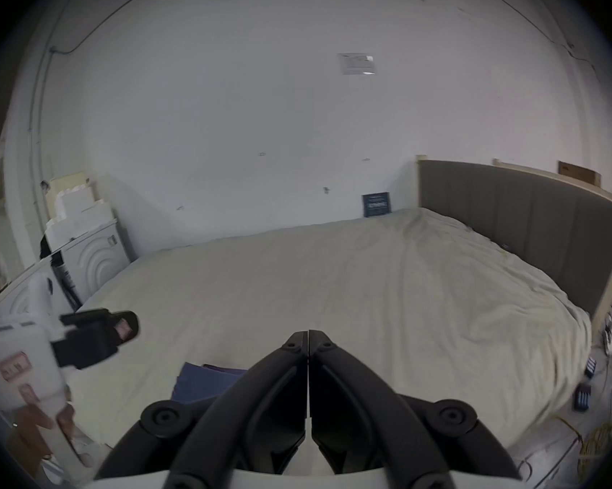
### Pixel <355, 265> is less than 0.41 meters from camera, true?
no

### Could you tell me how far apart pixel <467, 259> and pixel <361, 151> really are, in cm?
87.8 centimeters

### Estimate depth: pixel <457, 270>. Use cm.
50.2 centimeters

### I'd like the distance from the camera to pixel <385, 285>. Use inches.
21.1 inches

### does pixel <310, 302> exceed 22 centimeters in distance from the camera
yes

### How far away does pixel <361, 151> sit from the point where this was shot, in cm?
113.0 centimeters

